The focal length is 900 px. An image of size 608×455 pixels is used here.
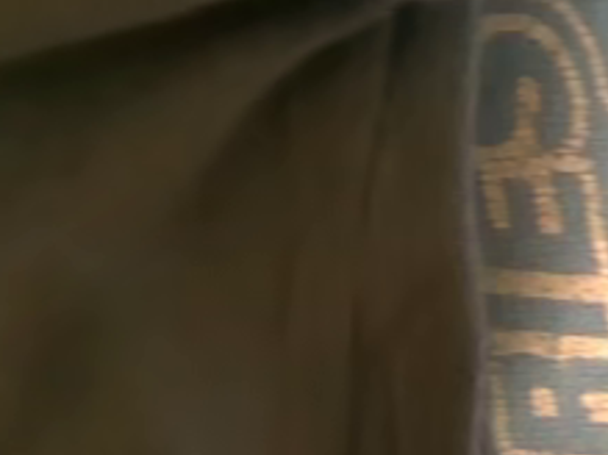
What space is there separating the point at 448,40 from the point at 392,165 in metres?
0.011

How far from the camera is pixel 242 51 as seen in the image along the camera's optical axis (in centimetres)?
7.7

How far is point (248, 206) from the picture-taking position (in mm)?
80

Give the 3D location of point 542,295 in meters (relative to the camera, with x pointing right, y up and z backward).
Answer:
(0.022, -0.006, -0.083)

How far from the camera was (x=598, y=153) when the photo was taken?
80 mm

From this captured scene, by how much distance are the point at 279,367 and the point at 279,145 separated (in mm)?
20

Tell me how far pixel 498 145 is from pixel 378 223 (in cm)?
1.2

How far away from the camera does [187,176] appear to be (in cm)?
8.0

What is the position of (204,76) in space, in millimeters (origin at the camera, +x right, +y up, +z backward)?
(-8, 12, -78)

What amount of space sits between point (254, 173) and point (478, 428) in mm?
31

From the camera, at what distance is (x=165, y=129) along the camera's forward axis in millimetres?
79

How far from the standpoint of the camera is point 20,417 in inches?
3.38

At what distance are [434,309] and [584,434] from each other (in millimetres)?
22

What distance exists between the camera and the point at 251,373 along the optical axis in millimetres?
83

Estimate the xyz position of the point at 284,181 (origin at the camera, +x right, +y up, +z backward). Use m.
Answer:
(-0.002, 0.004, -0.079)

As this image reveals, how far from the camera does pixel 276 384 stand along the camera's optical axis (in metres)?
0.082

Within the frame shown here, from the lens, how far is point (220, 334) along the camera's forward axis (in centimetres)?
8.2
